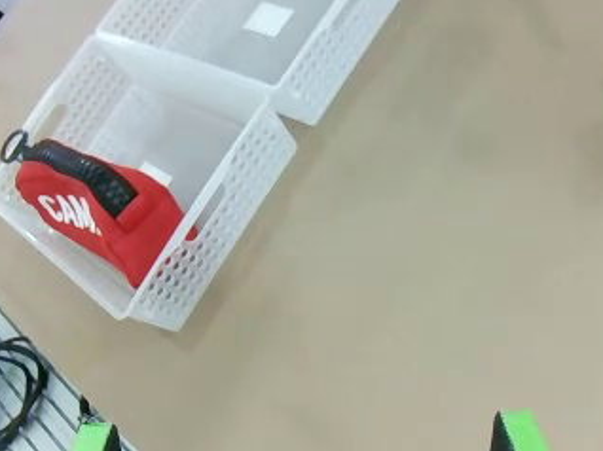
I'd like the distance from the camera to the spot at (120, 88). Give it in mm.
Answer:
742
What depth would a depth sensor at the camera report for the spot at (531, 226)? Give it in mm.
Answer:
467
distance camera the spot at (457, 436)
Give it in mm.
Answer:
430
